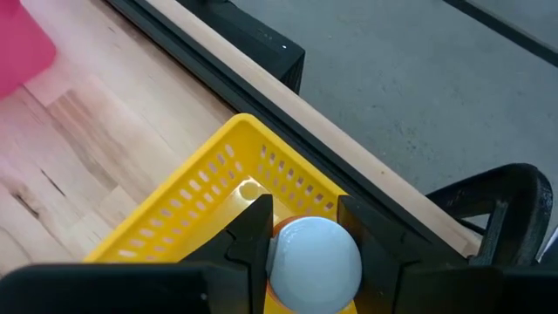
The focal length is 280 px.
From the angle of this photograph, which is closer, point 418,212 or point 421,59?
point 418,212

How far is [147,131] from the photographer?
8.53 inches

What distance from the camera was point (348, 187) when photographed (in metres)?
0.188

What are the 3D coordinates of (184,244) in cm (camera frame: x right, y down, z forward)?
(-6.3, 5.7, 18.8)

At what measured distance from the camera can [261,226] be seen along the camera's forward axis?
0.078 meters

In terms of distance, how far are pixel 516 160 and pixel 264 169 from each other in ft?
4.435

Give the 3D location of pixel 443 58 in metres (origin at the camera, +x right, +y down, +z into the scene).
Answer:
(0.750, -0.457, 1.292)

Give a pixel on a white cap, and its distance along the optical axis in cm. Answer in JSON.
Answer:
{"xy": [314, 253], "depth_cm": 8.1}

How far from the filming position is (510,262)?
0.150 m

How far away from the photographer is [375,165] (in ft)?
0.693

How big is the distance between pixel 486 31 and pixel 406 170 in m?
0.865

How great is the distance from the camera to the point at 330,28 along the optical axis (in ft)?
4.352

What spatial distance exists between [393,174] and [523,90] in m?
1.476

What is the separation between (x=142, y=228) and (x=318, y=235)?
109 millimetres

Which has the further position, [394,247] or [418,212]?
[418,212]

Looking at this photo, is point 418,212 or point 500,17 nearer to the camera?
point 418,212

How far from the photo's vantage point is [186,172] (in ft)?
0.493

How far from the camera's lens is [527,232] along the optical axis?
5.96 inches
